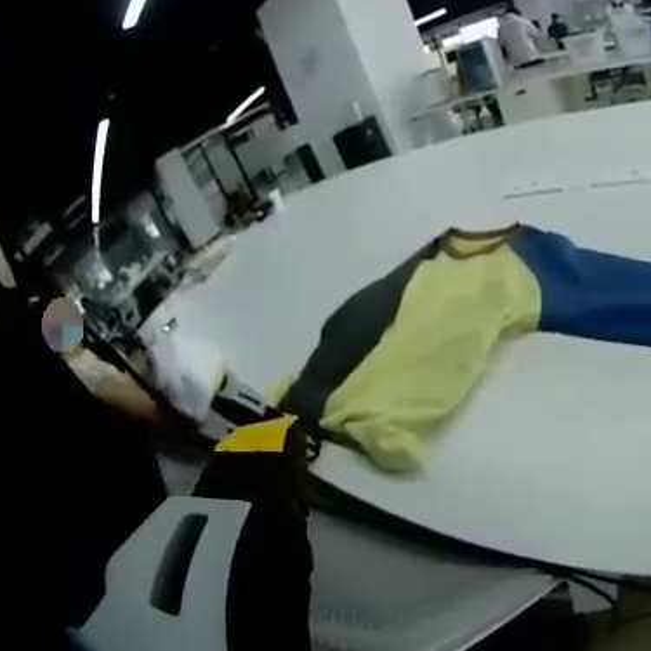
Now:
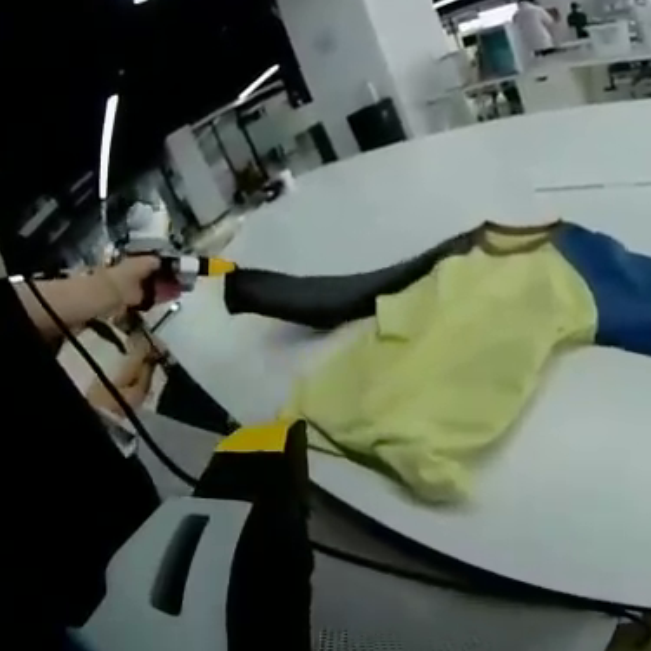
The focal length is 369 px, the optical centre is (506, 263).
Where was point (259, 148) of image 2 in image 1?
[249, 170]
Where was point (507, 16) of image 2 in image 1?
[488, 30]
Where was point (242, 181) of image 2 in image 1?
[232, 203]
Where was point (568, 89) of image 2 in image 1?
[547, 100]
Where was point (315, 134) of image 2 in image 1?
[302, 154]
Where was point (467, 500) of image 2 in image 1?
[422, 468]
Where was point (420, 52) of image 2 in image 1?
[402, 70]
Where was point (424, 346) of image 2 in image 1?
[390, 338]
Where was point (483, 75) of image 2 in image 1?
[464, 90]
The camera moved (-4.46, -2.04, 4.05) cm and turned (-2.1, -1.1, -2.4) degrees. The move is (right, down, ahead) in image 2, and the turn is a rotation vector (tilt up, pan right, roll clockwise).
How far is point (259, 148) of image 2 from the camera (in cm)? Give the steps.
Same point in image 1: (249, 170)
Lens distortion: too large to triangulate
Depth ≈ 510.6 cm
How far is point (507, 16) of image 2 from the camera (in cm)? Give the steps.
Same point in image 1: (488, 30)
Lens distortion: too large to triangulate
Depth ≈ 447.0 cm
